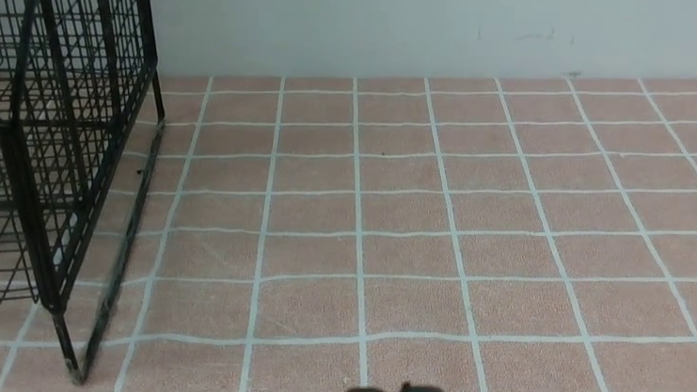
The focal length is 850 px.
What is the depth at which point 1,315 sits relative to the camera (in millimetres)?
380

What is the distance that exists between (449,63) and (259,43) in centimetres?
13.1

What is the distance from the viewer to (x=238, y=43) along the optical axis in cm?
58.8

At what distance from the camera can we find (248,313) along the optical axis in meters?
0.379

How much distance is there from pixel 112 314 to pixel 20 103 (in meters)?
0.119

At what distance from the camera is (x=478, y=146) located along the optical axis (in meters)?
0.508

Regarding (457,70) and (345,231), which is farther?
(457,70)

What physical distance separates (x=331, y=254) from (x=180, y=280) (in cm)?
7.3

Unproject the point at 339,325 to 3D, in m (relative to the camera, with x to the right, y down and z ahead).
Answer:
(-0.004, 0.057, 0.373)

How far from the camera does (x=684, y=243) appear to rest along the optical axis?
424mm

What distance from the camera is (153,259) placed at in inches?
16.32

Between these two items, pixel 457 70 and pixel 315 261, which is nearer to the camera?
pixel 315 261

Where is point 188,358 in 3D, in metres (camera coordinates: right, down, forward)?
(-0.067, 0.068, 0.356)

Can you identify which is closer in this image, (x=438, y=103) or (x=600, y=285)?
(x=600, y=285)

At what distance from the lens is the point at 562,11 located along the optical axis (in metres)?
0.571

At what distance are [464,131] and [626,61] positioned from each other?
0.146 m

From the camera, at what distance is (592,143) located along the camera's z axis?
512mm

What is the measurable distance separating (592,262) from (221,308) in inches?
7.04

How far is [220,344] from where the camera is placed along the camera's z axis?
0.363 meters

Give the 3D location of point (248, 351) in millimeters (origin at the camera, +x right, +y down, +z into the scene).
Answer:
(-42, 66, 359)

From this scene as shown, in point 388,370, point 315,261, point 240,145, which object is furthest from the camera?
point 240,145

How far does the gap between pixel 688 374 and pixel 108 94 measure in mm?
315

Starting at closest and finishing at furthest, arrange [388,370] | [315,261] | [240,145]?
[388,370]
[315,261]
[240,145]
